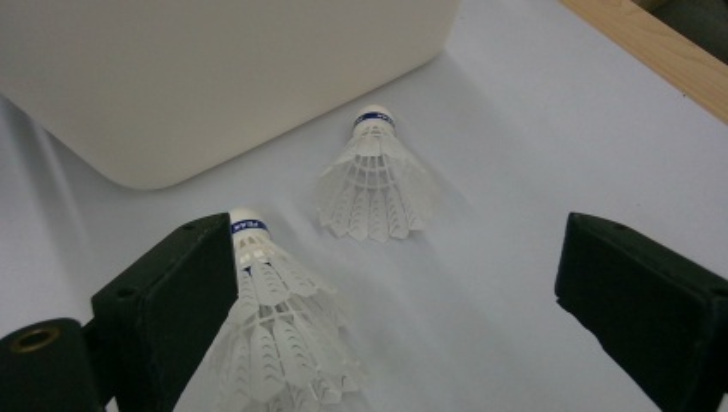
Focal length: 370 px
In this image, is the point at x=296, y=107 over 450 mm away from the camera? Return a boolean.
False

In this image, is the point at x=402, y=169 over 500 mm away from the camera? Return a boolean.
False

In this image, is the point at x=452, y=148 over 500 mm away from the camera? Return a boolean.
False

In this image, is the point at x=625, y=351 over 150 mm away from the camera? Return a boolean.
False

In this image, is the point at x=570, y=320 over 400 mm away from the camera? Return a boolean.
False

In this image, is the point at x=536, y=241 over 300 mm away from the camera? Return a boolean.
False

